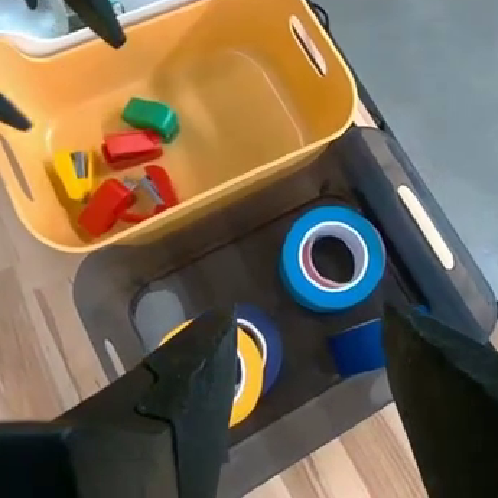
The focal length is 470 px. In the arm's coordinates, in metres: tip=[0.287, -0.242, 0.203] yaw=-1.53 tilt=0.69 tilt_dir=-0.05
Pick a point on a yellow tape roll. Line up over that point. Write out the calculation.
Yellow tape roll: pixel (249, 391)
Where the gripper would land: (267, 362)
Offset right in the picture ≈ -0.011 m
Offset up in the picture ≈ -0.017 m
Picture right, in the arm's axes = (cos(yaw), sin(yaw)) = (cos(-1.53), sin(-1.53)) = (0.041, -0.999)
Picture up, in the arm's axes = (-sin(yaw), cos(yaw)) = (0.999, 0.041)
Move = offset right × picture right + offset up × picture up = -0.011 × (0.041, -0.999) + (-0.017) × (0.999, 0.041) = (-0.017, 0.010) m
New position = tip + move = (0.287, -0.242) + (-0.017, 0.010) = (0.270, -0.232) m
Distance to move = √((-0.017)² + 0.010²) = 0.01972 m
Lined up already (within 0.02 m)? 0.01972 < 0.02, so yes
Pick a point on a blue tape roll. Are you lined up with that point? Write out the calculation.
Blue tape roll: pixel (331, 221)
Where the gripper would land: (267, 362)
Offset right in the picture ≈ 0.037 m
Offset up in the picture ≈ 0.082 m
Picture right, in the arm's axes = (cos(yaw), sin(yaw)) = (cos(-1.53), sin(-1.53)) = (0.041, -0.999)
Picture up, in the arm's axes = (-sin(yaw), cos(yaw)) = (0.999, 0.041)
Move = offset right × picture right + offset up × picture up = 0.037 × (0.041, -0.999) + 0.082 × (0.999, 0.041) = (0.083, -0.034) m
New position = tip + move = (0.287, -0.242) + (0.083, -0.034) = (0.370, -0.276) m
Distance to move = √(0.083² + (-0.034)²) = 0.090 m
Lined up (within 0.02 m)? 0.090 ≥ 0.02, so no
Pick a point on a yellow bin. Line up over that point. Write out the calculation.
Yellow bin: pixel (231, 58)
Where the gripper would land: (267, 362)
Offset right in the picture ≈ -0.027 m
Offset up in the picture ≈ 0.227 m
Picture right, in the arm's axes = (cos(yaw), sin(yaw)) = (cos(-1.53), sin(-1.53)) = (0.041, -0.999)
Picture up, in the arm's axes = (-sin(yaw), cos(yaw)) = (0.999, 0.041)
Move = offset right × picture right + offset up × picture up = -0.027 × (0.041, -0.999) + 0.227 × (0.999, 0.041) = (0.226, 0.036) m
New position = tip + move = (0.287, -0.242) + (0.226, 0.036) = (0.513, -0.206) m
Distance to move = √(0.226² + 0.036²) = 0.229 m
Lined up already (within 0.02 m)? 0.229 ≥ 0.02, so no
